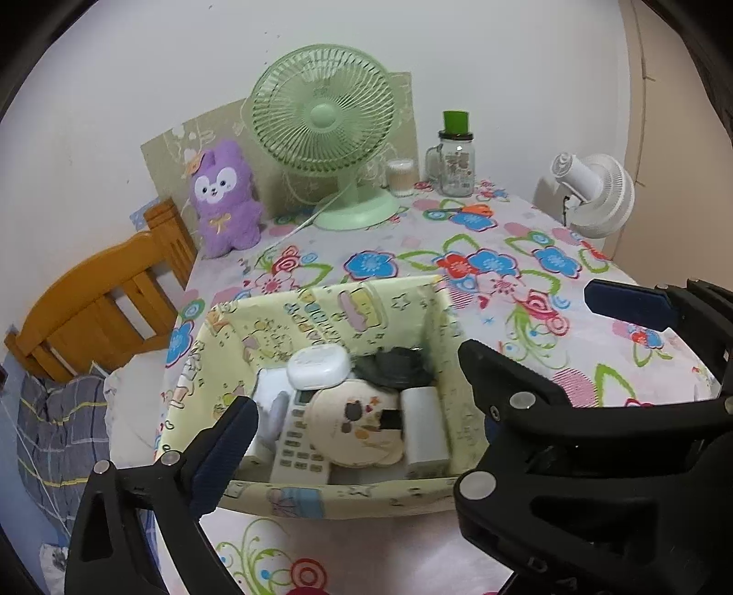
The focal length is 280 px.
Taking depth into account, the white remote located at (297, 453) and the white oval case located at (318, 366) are 7cm apart.
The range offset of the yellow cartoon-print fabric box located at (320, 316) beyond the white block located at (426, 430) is 5cm.
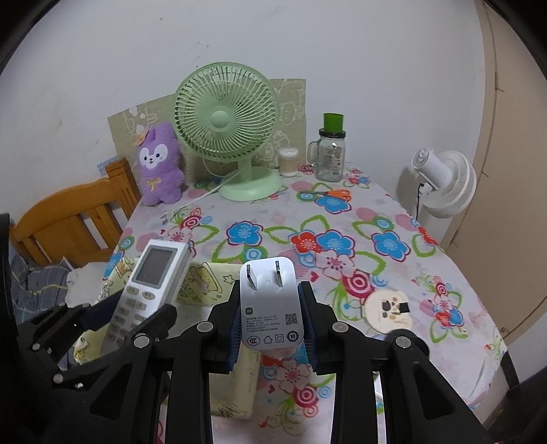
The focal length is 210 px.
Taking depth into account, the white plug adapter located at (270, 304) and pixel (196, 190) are 54cm apart.
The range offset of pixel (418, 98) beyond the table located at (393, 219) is 12cm.
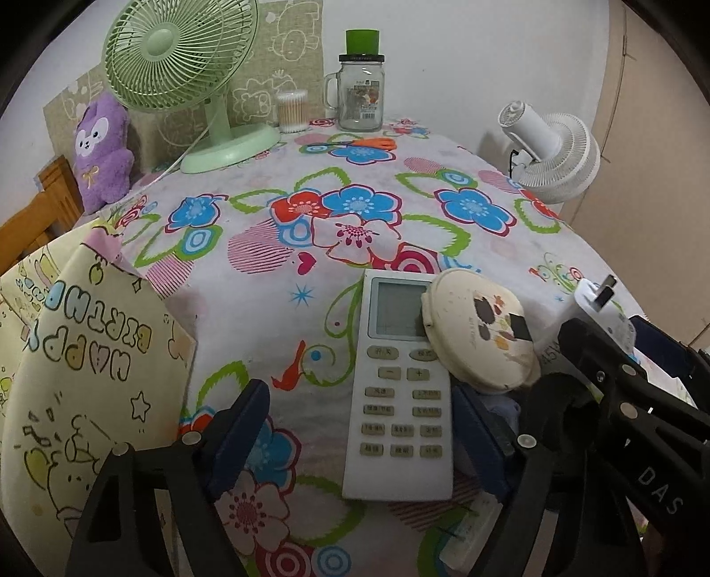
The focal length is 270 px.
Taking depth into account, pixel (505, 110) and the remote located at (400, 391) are 72cm apart.
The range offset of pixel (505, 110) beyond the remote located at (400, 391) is 35cm.
